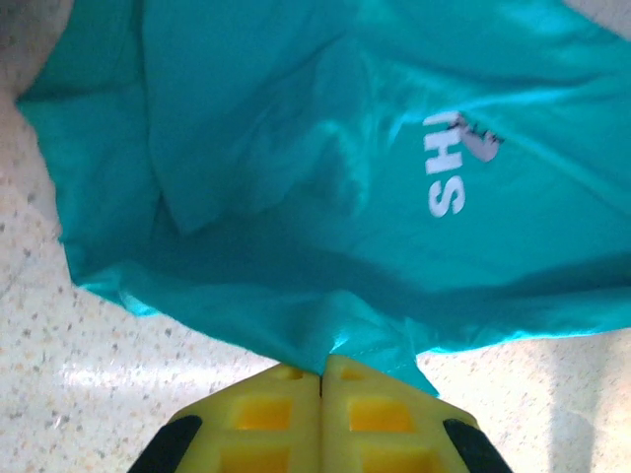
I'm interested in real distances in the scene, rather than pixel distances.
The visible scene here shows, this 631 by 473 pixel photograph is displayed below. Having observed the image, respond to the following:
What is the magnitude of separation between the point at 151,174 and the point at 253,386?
15.7cm

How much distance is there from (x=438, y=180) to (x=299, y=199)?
110 mm

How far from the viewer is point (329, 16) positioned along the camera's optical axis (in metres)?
0.220

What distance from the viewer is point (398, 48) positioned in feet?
0.789

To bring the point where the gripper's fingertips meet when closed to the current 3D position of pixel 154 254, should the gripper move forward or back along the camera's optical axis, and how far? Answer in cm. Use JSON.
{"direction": "forward", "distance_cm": 11.0}

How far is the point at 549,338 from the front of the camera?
36.6cm

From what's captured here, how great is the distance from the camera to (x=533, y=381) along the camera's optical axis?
36.6 cm

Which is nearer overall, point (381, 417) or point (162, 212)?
point (381, 417)

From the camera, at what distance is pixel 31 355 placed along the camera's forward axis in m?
0.192

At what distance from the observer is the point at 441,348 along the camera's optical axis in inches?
11.43

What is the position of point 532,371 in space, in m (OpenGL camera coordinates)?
(0.208, -0.129, -0.363)

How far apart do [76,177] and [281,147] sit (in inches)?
4.03

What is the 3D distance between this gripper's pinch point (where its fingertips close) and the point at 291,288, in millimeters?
141

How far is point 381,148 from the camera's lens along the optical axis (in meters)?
0.250

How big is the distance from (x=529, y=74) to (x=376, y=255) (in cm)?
18.8

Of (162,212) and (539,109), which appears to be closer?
(162,212)

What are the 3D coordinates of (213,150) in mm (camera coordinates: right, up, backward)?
(-54, 46, -205)

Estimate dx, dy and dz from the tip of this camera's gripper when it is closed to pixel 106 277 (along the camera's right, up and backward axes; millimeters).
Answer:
(-105, 14, -97)

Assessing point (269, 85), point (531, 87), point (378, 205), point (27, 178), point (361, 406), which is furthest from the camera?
point (531, 87)

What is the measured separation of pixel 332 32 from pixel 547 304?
0.274 metres

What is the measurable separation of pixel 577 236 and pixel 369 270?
224 millimetres

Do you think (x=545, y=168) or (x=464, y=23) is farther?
(x=545, y=168)

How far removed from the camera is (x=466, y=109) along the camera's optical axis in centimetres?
26.7

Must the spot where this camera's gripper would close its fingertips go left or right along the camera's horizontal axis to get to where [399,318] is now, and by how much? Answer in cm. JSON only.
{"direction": "right", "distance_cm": 5.9}

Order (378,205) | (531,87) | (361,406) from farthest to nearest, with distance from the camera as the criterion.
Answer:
(531,87) → (378,205) → (361,406)

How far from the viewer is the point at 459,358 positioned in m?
0.318

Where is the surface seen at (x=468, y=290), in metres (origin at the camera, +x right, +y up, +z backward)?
(0.122, -0.043, -0.303)
